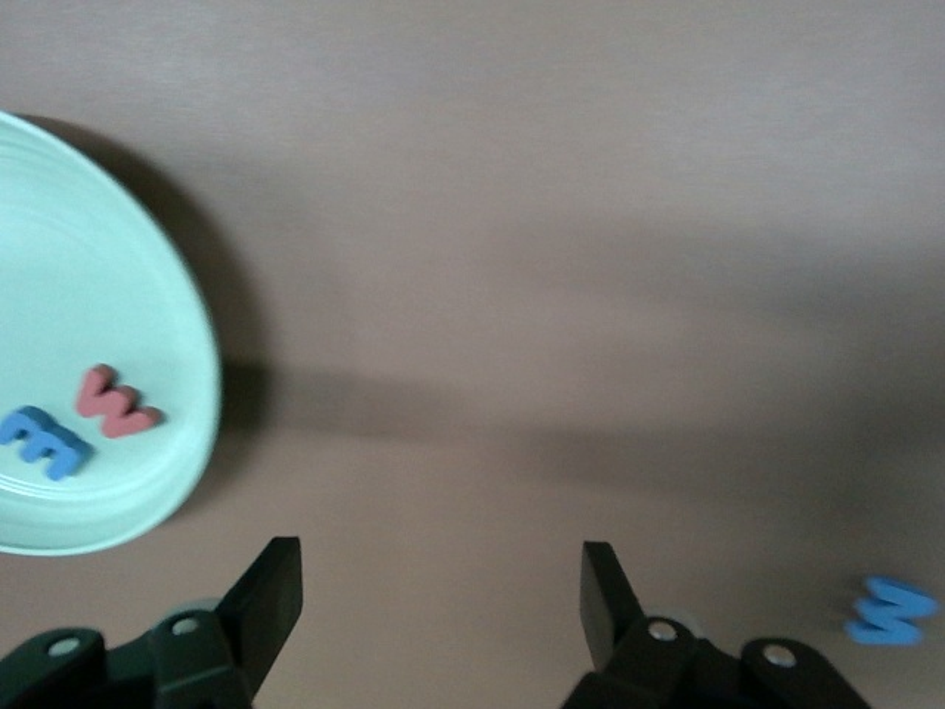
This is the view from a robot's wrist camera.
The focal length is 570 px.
Query: is the blue W-shaped capital on the gripper's right side
Result: yep
Query: Is the target, the green plate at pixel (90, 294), left or right of where the fingers are?
Result: left
Query: I want to point straight at the green plate. In my camera view, up or down?
Result: up
Query: Measured only along the gripper's pointing direction, how far away from the fingertips is the green plate, in cm? Number only.
Result: 9.4
